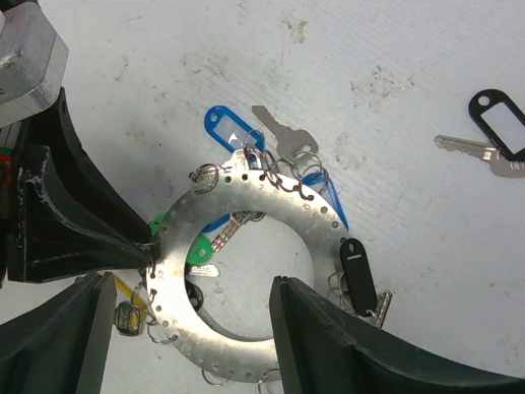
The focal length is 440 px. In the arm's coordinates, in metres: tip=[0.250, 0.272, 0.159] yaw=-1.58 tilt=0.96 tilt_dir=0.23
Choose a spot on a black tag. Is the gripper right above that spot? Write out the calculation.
Black tag: at (507, 127)
Spot straight below the gripper: (269, 266)
Error right in the image ≈ 0.140 m
Error up in the image ≈ 0.082 m
Image right, in the arm's axes = (cos(yaw), sin(yaw)) = (cos(-1.58), sin(-1.58)) = (-0.009, -1.000)
Image up, in the arm's axes = (-sin(yaw), cos(yaw)) = (1.000, -0.009)
Move = error right × image right + error up × image up = 0.140 × (-0.009, -1.000) + 0.082 × (1.000, -0.009) = (0.081, -0.141) m
Target = tip + move = (0.250, 0.272) + (0.081, -0.141) = (0.331, 0.131) m
Distance to move = √(0.081² + (-0.141)²) = 0.163 m
Lined up (within 0.02 m)? 0.163 ≥ 0.02, so no
